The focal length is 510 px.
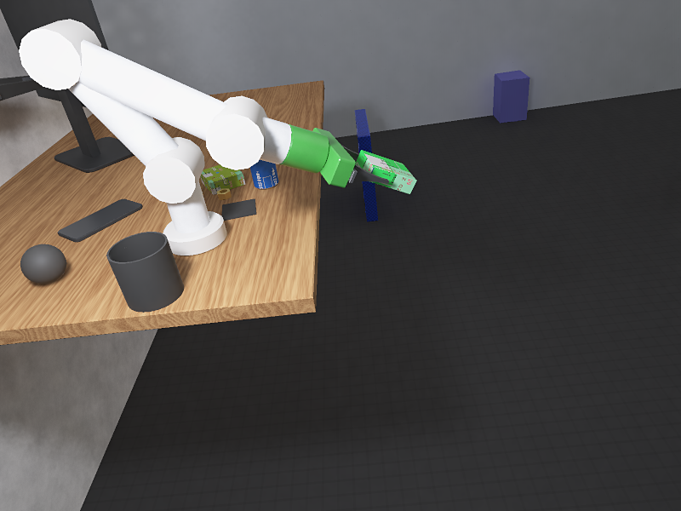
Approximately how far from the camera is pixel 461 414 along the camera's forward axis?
1.583 meters

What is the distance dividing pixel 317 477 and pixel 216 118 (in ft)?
3.687

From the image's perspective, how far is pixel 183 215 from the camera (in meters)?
0.861

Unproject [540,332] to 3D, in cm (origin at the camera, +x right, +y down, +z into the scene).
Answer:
(71.8, 27.6, 183.8)

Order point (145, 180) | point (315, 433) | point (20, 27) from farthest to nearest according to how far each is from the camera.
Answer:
point (315, 433)
point (20, 27)
point (145, 180)

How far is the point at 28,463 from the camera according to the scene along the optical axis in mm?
1276

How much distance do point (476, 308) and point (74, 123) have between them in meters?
1.487

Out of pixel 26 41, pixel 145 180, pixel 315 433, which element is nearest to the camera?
pixel 26 41

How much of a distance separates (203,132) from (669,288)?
191.8 cm

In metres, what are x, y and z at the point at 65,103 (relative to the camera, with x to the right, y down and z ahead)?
(-0.694, -0.384, 1.298)

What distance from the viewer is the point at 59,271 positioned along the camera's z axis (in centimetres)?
84.4

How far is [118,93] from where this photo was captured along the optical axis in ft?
2.381

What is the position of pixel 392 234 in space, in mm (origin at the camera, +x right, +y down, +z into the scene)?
(254, -103, 2529)

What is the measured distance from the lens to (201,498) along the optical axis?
4.754 feet

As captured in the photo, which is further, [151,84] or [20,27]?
[20,27]

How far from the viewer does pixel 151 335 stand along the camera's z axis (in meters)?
2.052

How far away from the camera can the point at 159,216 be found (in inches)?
40.49

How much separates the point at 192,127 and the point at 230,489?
1126mm

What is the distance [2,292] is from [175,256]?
0.941 feet

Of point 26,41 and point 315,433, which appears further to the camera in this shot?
point 315,433

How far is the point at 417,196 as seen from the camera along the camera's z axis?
2.839 metres

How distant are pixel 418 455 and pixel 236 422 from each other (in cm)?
59.3
